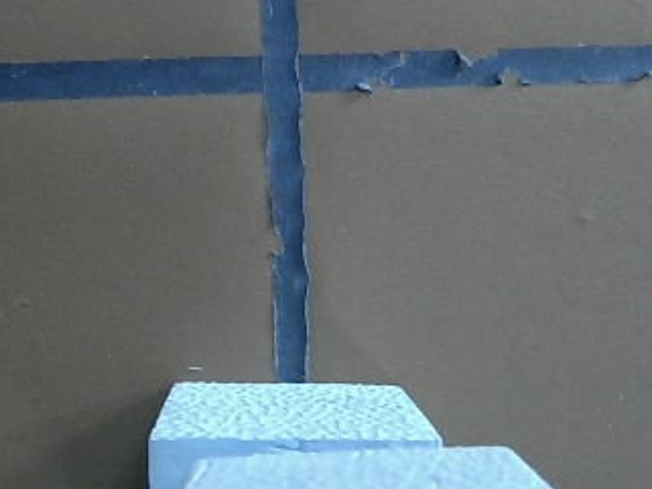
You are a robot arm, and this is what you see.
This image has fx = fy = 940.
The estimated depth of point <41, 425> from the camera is 244 mm.
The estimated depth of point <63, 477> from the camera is 245 mm.
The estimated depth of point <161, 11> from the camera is 242 mm.
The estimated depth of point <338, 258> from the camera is 249 mm.
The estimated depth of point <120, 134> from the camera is 243 mm.
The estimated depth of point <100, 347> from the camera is 245 mm.
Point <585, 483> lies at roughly 258 mm from the camera.
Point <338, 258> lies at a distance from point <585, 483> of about 91 mm.
